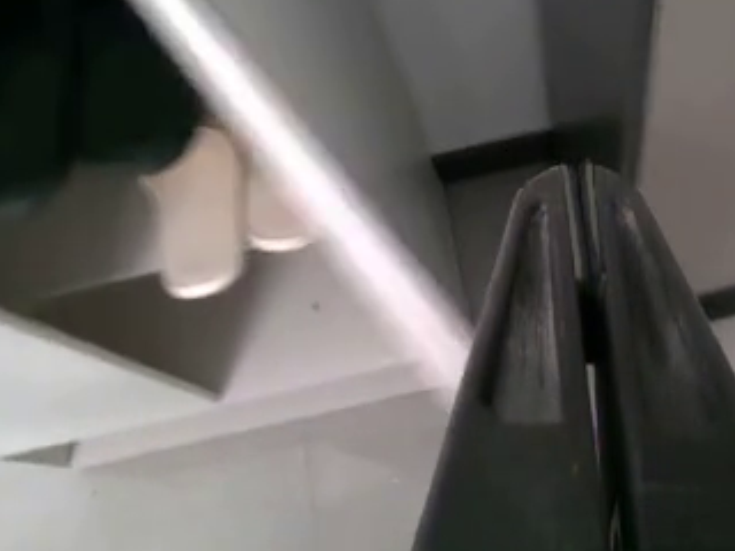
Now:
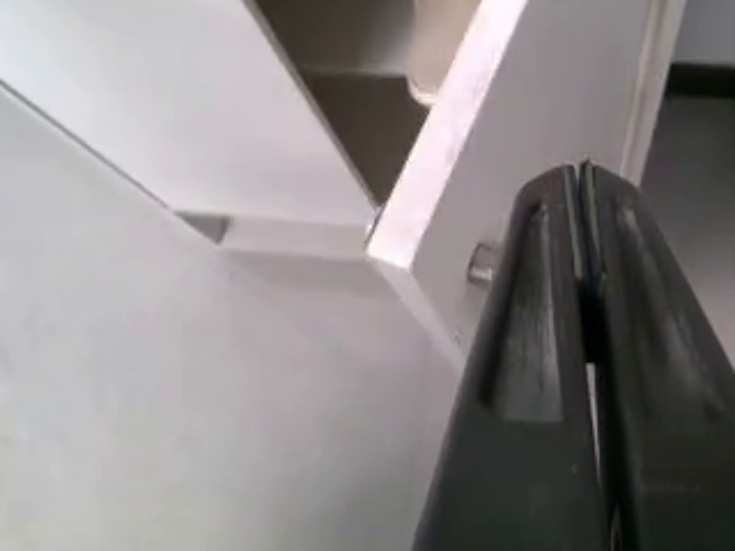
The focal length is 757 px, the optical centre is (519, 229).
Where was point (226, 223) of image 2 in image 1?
[71, 447]
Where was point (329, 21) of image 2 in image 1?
[74, 238]
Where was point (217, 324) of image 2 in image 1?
[92, 549]
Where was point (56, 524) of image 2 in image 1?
out of view
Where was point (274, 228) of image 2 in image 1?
[124, 431]
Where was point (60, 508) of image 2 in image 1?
out of view
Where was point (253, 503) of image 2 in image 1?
out of view
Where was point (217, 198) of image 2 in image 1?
[33, 434]
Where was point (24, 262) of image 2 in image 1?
out of view
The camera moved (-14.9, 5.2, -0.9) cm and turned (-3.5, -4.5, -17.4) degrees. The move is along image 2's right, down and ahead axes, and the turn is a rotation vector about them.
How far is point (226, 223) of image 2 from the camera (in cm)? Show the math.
In image 1: (71, 447)
Lens distortion: small
Without the rotation = (71, 447) rotated by (3.5, 4.5, 17.4) degrees = (116, 263)
Shift in x = 116 - 226 = -110 px
Pixels from centre = 116 - 519 = -403 px
Depth = (focal length × move right - pixels from centre × move ahead) / shift = (757 × (-14.9) - (-403) × (-0.9)) / (-110) = (-11279.3 - 362.7) / (-110) = -11642 / (-110) = 105.8 cm
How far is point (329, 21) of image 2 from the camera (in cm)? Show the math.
In image 1: (74, 238)
Lens distortion: small
Without the rotation = (74, 238) rotated by (3.5, 4.5, 17.4) degrees = (171, 73)
Shift in x = 171 - 329 = -158 px
Pixels from centre = 171 - 519 = -348 px
Depth = (focal length × move right - pixels from centre × move ahead) / shift = (757 × (-14.9) - (-348) × (-0.9)) / (-158) = (-11279.3 - 313.2) / (-158) = -11592.5 / (-158) = 73.4 cm
